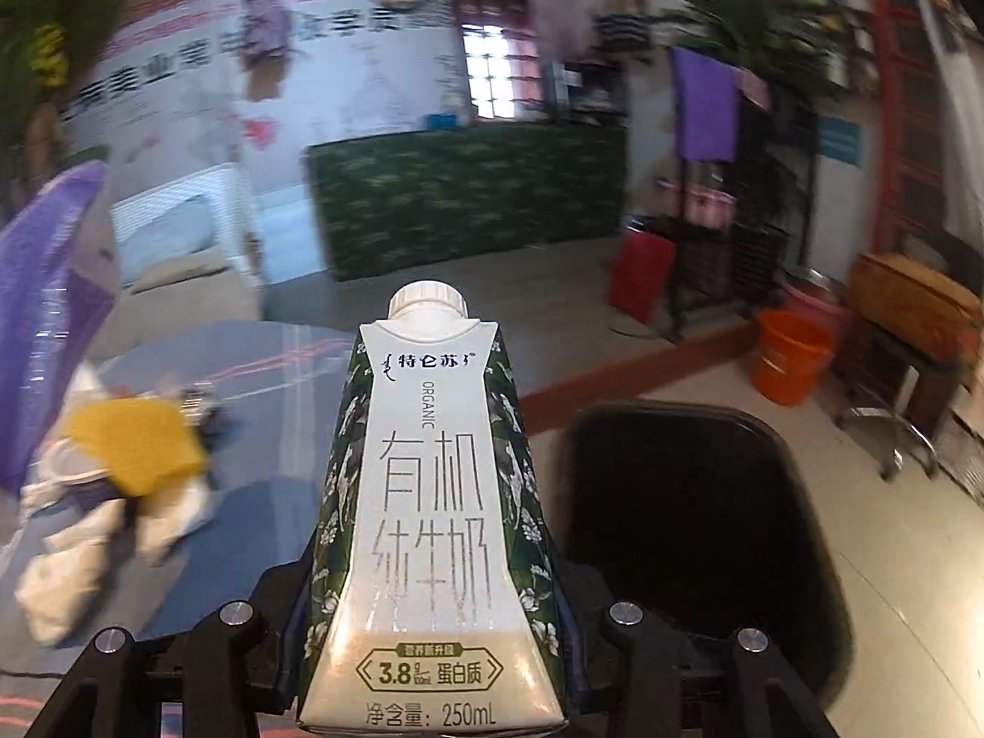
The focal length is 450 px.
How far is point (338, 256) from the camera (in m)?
2.18
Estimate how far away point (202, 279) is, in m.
1.38
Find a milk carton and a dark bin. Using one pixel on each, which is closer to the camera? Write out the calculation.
Milk carton: at (433, 602), depth ≈ 7.4 cm
Dark bin: at (691, 511), depth ≈ 38.1 cm
Depths: 7.4 < 38.1
Answer: milk carton
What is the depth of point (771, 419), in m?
1.17
